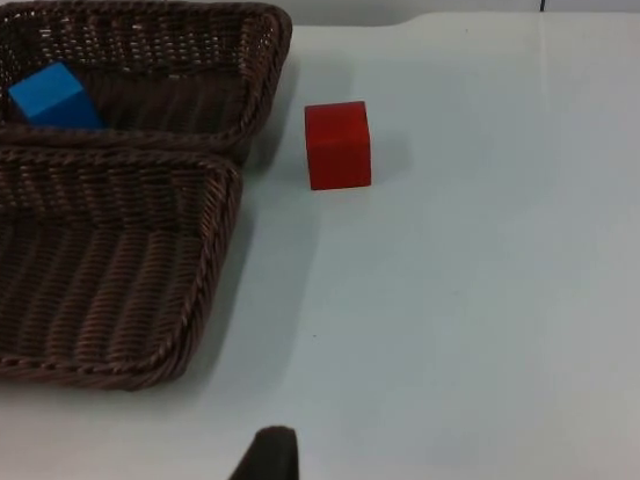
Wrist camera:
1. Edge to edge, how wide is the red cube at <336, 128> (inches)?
1.9 inches.
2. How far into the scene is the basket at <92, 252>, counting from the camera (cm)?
53.4 centimetres.
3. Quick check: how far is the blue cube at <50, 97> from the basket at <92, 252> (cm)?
13.8 centimetres.
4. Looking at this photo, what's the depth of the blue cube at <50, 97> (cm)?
57.1 centimetres.
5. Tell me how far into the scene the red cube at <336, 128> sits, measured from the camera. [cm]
54.9 centimetres.
